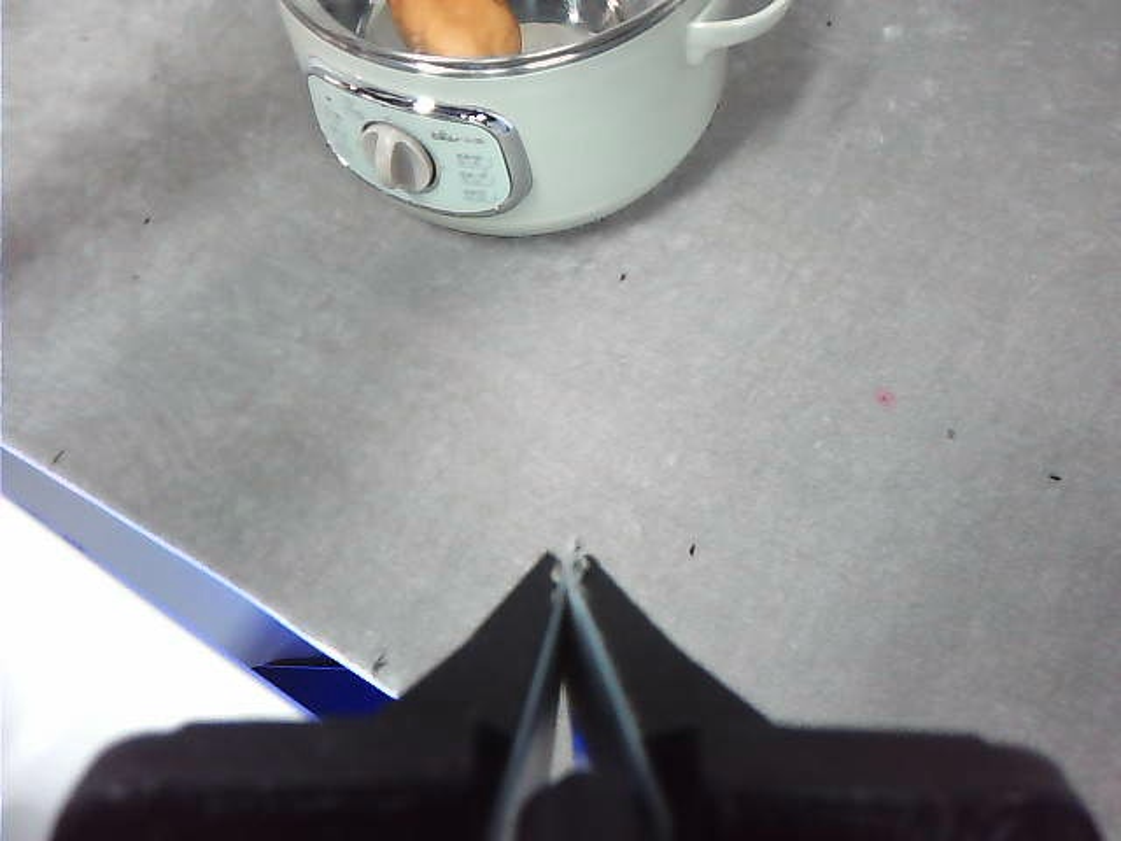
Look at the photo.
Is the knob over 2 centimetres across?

yes

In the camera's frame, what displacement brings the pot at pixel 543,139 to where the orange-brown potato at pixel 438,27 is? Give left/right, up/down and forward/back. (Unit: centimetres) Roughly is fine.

left: 5 centimetres, up: 7 centimetres, forward: 3 centimetres

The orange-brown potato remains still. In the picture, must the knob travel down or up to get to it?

up

